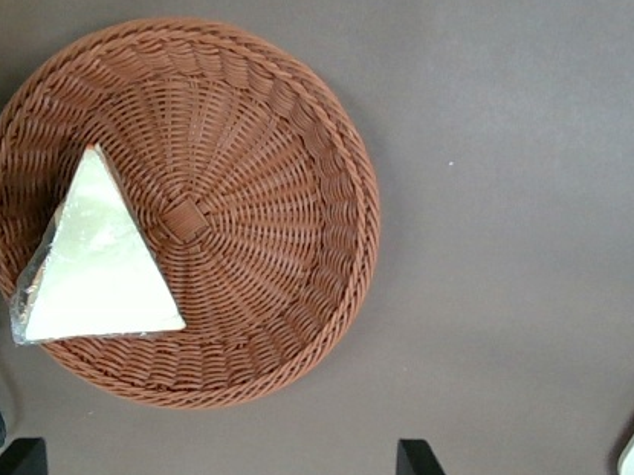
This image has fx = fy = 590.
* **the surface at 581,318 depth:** 51 centimeters
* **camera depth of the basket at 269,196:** 46 centimeters
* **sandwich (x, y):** 97,263
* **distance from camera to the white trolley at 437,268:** not in this picture
